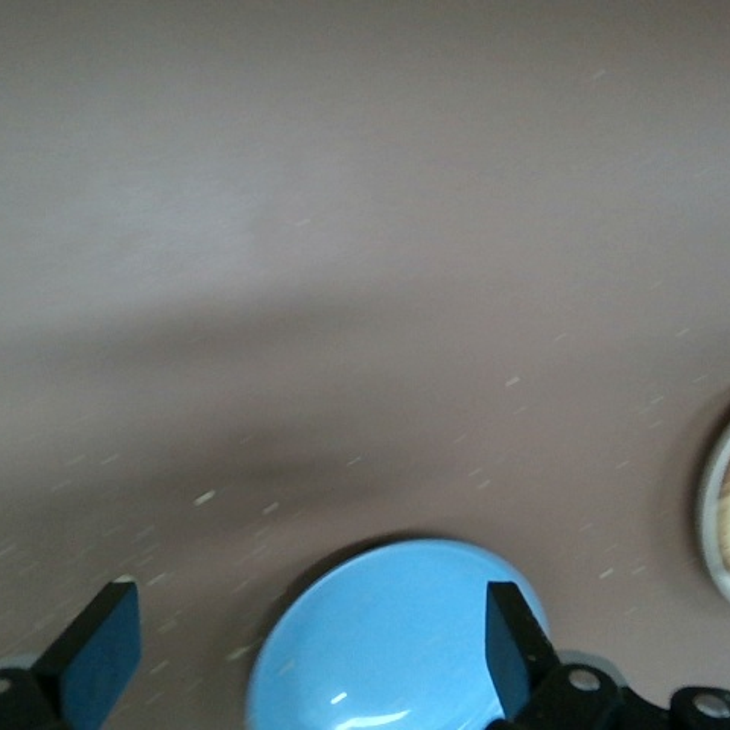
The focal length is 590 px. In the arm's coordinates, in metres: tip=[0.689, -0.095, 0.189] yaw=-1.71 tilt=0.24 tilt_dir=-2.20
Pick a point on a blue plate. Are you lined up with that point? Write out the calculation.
Blue plate: at (379, 647)
Spot straight below the gripper: (264, 414)
Gap right in the image ≈ 0.066 m
Gap up in the image ≈ -0.162 m
Image right, in the arm's axes = (cos(yaw), sin(yaw)) = (cos(-1.71), sin(-1.71)) = (-0.139, -0.990)
Image up, in the arm's axes = (-sin(yaw), cos(yaw)) = (0.990, -0.139)
Move = gap right × image right + gap up × image up = 0.066 × (-0.139, -0.990) + (-0.162) × (0.990, -0.139) = (-0.170, -0.043) m
Target = tip + move = (0.689, -0.095) + (-0.170, -0.043) = (0.519, -0.138) m
Distance to move = √((-0.170)² + (-0.043)²) = 0.175 m
Lined up (within 0.02 m)? 0.175 ≥ 0.02, so no
